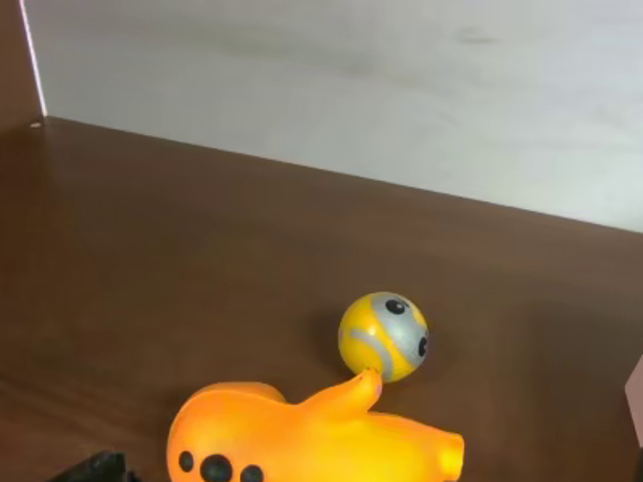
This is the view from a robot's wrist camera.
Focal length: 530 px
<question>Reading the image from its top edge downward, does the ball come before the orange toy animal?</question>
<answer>yes</answer>
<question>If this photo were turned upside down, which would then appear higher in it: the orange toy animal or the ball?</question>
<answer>the orange toy animal</answer>
